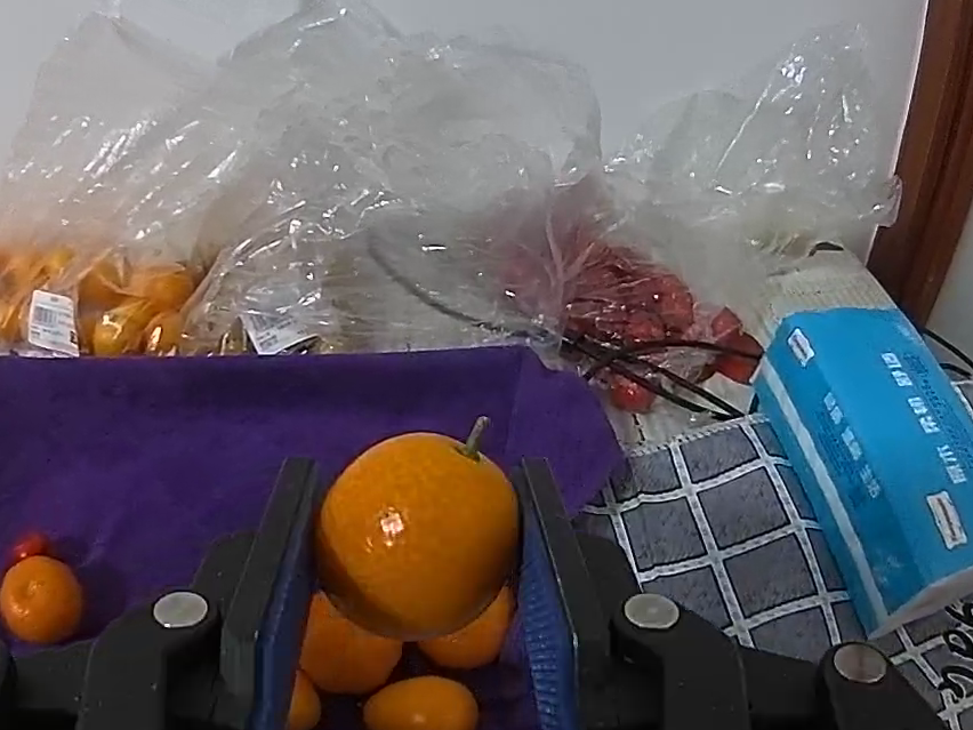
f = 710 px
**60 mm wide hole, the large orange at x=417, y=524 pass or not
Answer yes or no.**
yes

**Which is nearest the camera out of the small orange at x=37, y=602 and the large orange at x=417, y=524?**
The large orange is nearer.

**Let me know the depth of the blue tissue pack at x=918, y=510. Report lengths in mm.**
Roughly 227 mm from the viewpoint.

